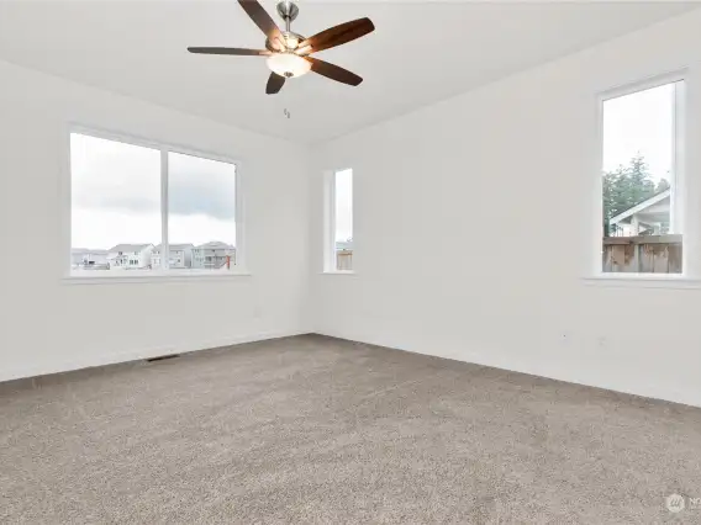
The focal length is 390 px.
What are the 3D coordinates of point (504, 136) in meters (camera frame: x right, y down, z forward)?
(1.40, -1.15, 3.53)

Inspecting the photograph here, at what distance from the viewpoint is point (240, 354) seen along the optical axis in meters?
4.23

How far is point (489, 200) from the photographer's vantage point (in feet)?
12.0

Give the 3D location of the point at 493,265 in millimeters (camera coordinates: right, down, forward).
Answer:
(1324, 29, 3608)

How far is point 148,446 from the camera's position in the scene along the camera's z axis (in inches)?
80.9

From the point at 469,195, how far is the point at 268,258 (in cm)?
267

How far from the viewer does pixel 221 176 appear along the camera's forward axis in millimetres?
4889

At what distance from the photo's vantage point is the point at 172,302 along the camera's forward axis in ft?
14.1

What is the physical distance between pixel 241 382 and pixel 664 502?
2.71 m

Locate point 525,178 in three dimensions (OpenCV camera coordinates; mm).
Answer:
(1524, -737, 3382)

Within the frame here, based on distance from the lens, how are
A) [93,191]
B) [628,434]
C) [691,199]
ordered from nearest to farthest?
[628,434], [691,199], [93,191]

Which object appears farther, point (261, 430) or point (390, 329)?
point (390, 329)

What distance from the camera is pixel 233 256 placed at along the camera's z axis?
4.97m

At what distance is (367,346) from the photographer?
4.55 metres

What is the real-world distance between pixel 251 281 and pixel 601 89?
4.08 m

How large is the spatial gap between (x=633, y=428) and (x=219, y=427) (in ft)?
7.83

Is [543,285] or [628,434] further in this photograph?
[543,285]

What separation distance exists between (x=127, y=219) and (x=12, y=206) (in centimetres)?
92

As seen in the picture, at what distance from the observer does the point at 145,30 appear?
2.87 m

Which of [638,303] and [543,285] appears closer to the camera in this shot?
[638,303]

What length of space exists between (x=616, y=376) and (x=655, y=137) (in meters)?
1.80

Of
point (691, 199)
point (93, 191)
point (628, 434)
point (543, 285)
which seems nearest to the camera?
point (628, 434)

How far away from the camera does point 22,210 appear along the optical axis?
134 inches
